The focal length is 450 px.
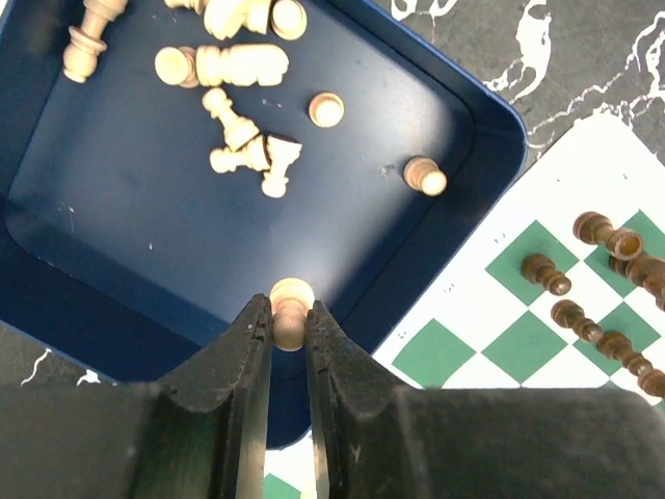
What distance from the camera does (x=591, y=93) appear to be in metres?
0.222

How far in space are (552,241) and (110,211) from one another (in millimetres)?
230

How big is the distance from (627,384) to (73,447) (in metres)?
0.324

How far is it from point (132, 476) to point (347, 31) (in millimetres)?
205

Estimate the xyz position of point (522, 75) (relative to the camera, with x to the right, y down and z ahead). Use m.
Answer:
(0.088, -0.081, 0.216)

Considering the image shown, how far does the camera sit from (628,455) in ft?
0.105

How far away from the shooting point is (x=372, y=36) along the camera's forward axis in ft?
0.662

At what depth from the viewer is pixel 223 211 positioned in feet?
0.738

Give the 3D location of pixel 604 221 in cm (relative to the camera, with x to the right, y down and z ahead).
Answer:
(13.3, -1.4, 23.1)

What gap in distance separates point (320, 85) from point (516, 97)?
0.093m

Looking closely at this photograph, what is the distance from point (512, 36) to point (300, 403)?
8.28 inches

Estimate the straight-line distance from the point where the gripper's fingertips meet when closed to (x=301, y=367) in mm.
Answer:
121

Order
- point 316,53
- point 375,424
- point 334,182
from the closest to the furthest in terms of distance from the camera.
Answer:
point 375,424
point 316,53
point 334,182

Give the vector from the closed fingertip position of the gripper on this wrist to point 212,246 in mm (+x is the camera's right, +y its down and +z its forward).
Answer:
(-48, -21, 83)

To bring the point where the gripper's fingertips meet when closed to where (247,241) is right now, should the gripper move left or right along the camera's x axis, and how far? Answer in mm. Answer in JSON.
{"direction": "left", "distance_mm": 30}

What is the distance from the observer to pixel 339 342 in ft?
0.333

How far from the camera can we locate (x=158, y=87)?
0.664 feet

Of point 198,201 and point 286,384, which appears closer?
point 198,201

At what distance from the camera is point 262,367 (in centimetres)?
9.7

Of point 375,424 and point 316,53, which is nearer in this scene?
point 375,424

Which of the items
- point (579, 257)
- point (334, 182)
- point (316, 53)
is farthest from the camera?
point (579, 257)

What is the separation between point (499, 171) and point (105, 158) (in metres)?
0.179

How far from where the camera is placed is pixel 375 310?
21.8cm

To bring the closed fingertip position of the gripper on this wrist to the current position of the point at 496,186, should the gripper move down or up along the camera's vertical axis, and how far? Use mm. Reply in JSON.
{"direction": "up", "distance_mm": 43}

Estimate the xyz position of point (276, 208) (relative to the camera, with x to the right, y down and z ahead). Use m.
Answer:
(-0.029, -0.021, 0.227)

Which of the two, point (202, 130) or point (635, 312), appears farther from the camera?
point (635, 312)

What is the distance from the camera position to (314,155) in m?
0.219
